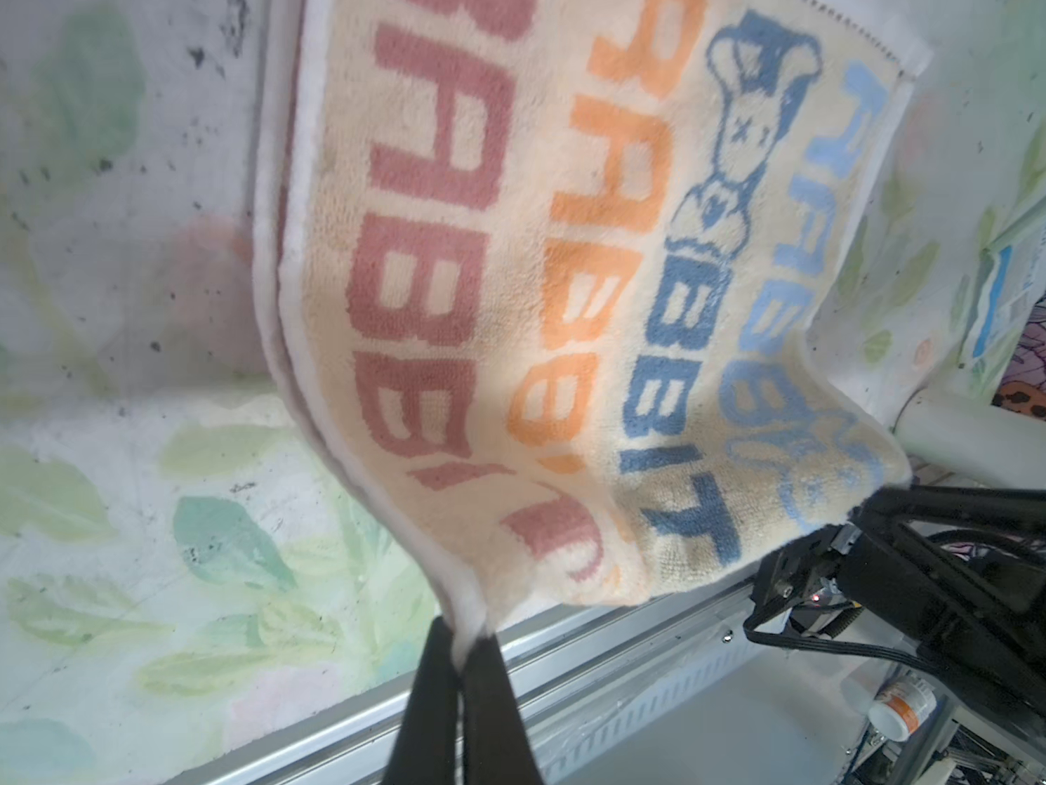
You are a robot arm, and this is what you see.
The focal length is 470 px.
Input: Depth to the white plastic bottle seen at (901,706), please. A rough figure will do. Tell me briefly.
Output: Its depth is about 62 centimetres.
